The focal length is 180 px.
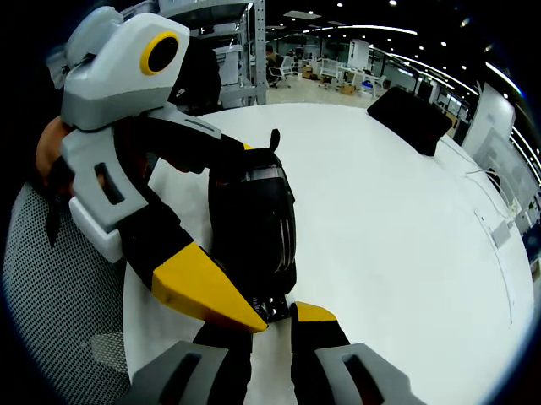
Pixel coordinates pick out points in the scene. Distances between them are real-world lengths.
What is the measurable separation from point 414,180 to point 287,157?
220mm

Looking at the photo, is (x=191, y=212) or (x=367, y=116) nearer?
(x=191, y=212)

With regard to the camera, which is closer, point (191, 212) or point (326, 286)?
point (326, 286)

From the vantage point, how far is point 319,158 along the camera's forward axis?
0.244 m

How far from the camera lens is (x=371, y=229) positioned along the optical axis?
0.555ft

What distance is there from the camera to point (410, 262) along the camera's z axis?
0.465ft

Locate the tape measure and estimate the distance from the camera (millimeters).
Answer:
(254,219), 84 millimeters

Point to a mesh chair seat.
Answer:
[59,278]

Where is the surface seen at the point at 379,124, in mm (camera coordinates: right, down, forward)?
(292, -243, 378)

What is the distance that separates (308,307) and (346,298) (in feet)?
0.187

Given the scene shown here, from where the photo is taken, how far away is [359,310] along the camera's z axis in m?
0.120

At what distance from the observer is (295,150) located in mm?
255

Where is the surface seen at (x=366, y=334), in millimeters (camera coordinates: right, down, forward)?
(75, 97, 105)

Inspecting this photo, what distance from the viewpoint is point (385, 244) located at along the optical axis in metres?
0.157

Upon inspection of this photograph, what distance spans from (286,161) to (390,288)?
0.198 meters

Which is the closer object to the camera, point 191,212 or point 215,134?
point 215,134

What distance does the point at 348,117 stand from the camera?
375 mm

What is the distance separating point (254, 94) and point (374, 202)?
0.834 meters

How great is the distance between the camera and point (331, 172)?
0.735 feet
